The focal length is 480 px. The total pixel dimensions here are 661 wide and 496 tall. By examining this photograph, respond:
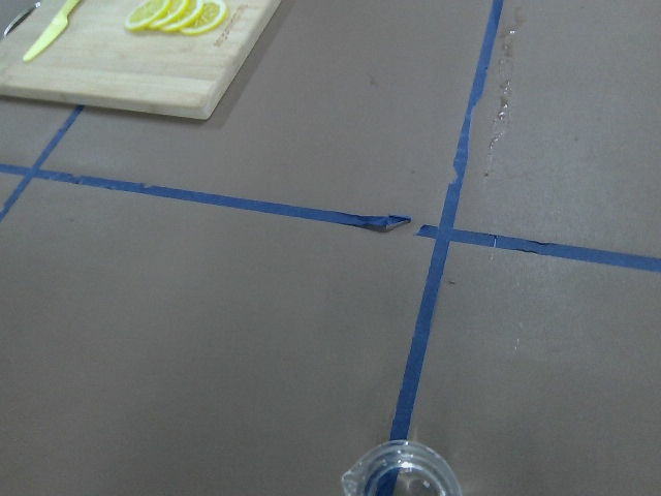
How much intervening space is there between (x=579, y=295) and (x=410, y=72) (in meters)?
0.25

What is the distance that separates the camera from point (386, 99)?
426 millimetres

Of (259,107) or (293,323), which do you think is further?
(259,107)

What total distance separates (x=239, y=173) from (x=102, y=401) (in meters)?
0.20

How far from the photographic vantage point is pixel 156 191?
1.377ft

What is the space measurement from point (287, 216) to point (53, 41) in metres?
0.40

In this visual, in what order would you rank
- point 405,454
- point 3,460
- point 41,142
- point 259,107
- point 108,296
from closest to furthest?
point 405,454
point 3,460
point 108,296
point 259,107
point 41,142

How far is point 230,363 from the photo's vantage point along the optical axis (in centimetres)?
32.3

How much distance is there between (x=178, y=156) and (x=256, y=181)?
88 mm

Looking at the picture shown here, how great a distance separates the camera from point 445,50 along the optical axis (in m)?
0.45

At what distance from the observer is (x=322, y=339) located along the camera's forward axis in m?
0.32

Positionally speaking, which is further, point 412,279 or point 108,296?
point 108,296

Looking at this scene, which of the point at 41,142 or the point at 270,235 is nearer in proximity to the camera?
the point at 270,235

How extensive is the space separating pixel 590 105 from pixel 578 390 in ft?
0.76

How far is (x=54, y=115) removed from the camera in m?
0.51

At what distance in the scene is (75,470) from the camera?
30.3 cm

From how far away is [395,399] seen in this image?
0.29 m

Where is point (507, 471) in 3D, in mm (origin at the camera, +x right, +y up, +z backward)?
(96, -123, -260)

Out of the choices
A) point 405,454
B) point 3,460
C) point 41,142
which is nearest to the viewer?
point 405,454

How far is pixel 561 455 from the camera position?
0.26 m

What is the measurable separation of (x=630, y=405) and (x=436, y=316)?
4.61 inches

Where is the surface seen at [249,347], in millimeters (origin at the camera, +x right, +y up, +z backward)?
(-56, -69, -326)

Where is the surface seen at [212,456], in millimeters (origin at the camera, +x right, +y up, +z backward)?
(-73, -129, -293)
